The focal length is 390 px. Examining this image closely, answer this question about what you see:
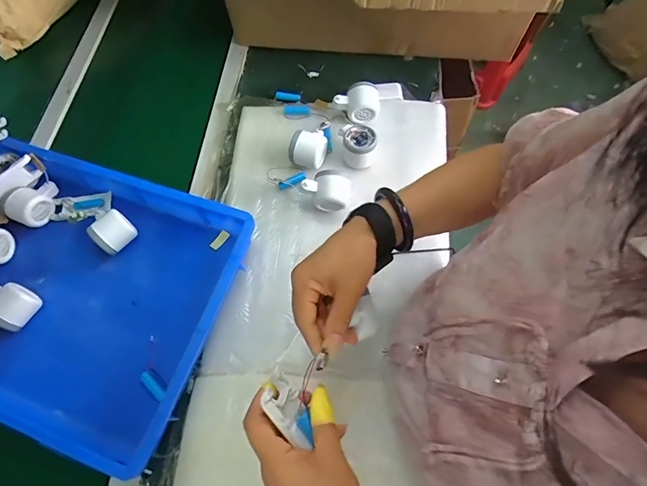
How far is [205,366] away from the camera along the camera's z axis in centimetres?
56.9

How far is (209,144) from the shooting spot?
28.22 inches

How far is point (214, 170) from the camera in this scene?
2.274ft

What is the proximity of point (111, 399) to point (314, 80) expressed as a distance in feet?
2.156

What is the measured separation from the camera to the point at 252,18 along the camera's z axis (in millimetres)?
748

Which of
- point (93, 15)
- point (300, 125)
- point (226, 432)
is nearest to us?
point (226, 432)

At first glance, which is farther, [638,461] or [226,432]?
[226,432]

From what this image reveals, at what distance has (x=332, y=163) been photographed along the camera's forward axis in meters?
0.702

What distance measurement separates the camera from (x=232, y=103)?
2.453 feet

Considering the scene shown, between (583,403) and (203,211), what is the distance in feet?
1.712

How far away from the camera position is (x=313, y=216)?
65.8cm

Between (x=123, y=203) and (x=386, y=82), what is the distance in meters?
0.543

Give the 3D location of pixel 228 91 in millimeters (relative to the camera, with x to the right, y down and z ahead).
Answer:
(-191, -301, 762)

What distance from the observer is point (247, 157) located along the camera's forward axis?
2.275ft

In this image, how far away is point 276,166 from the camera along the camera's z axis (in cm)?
66.5

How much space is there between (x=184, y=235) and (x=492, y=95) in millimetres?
1627

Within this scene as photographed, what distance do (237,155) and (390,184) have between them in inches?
10.98

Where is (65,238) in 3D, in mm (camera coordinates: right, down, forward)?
(-445, -9, 661)

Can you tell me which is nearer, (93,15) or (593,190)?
(593,190)

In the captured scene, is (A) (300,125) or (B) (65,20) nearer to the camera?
(A) (300,125)

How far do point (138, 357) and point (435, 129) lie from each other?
61.2 cm

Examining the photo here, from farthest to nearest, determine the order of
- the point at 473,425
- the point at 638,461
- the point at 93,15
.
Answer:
the point at 93,15
the point at 473,425
the point at 638,461

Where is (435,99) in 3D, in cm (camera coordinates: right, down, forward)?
(21.2, -27.5, 74.5)
